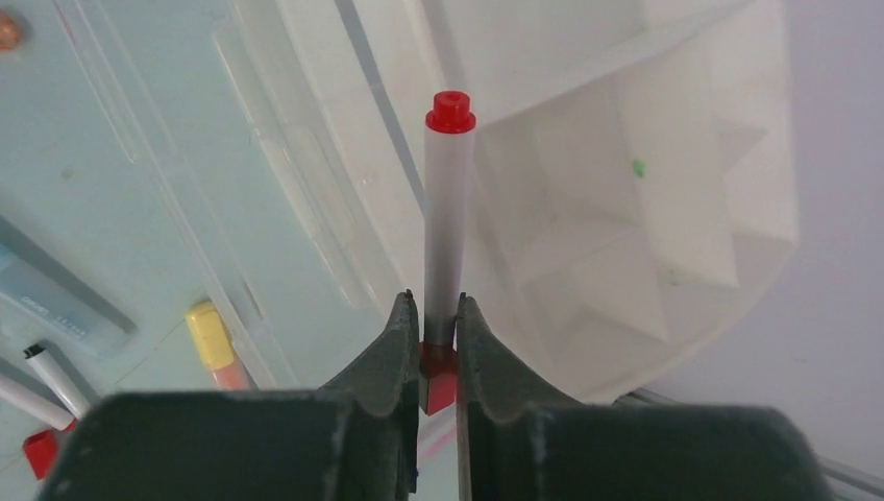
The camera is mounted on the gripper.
| the marker at pixel (38,357) from gripper fingertips | 26 centimetres |
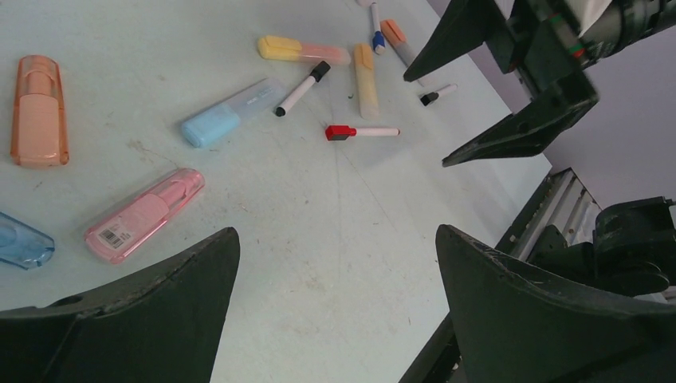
| the orange highlighter at pixel (38,127) from gripper fingertips | 21 centimetres |
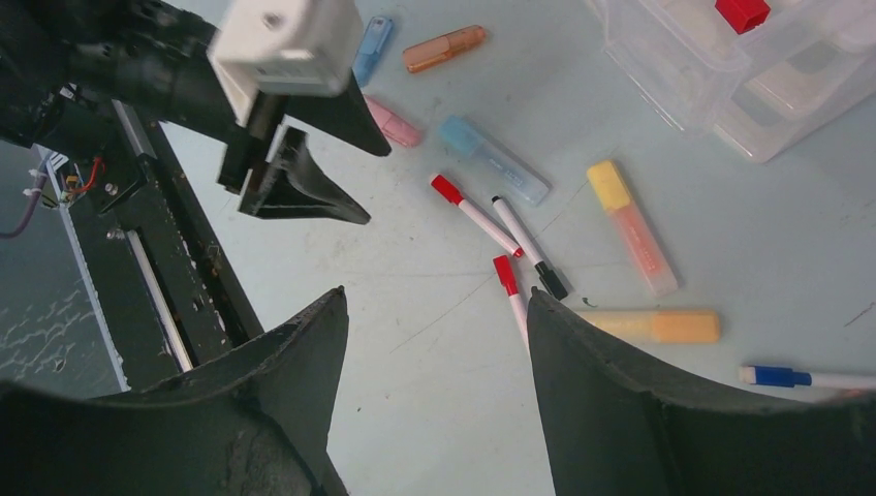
| the pink highlighter from gripper fingertips | 31 centimetres |
